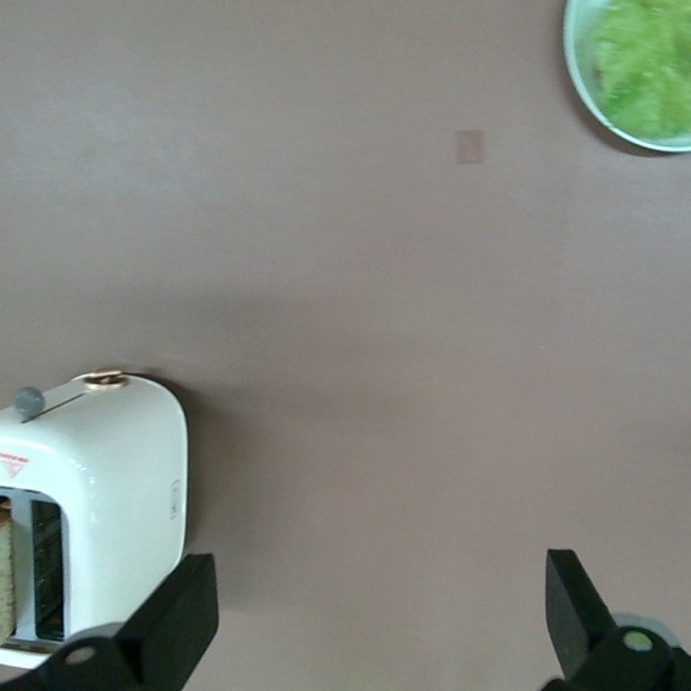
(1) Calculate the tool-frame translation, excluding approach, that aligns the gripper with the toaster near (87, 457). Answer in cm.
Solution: left: 25.4 cm, then down: 4.6 cm
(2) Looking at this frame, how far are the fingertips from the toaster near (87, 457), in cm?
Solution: around 37.5 cm
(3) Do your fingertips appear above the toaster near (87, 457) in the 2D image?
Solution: no
